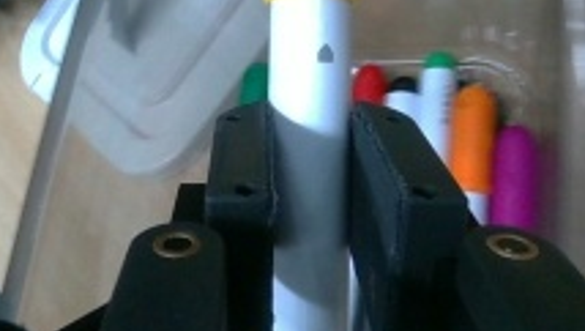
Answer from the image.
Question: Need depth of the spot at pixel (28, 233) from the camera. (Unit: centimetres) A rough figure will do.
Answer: 19cm

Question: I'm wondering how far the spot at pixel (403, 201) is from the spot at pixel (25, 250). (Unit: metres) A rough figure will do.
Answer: 0.15m

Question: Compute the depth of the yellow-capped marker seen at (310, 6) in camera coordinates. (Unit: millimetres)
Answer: 95mm

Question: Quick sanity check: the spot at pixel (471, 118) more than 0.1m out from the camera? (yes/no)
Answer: Yes

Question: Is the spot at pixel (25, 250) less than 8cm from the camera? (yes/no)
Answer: No

